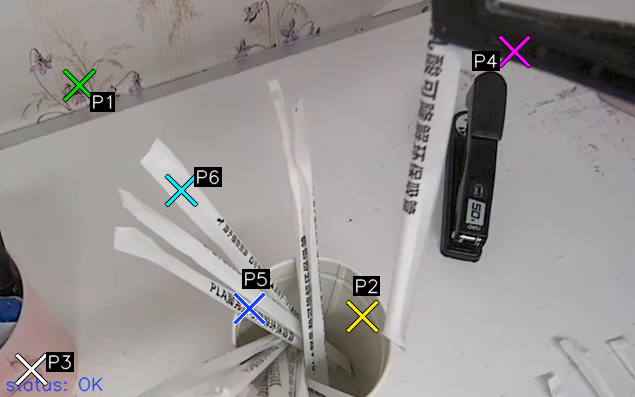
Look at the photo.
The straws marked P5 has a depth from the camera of 30 centimeters.
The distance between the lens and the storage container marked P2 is 35 centimeters.
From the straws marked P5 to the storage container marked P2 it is 8 centimeters.
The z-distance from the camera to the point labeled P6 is 25 centimeters.
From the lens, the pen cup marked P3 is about 31 centimeters away.
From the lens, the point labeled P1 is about 54 centimeters away.
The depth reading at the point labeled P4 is 17 centimeters.
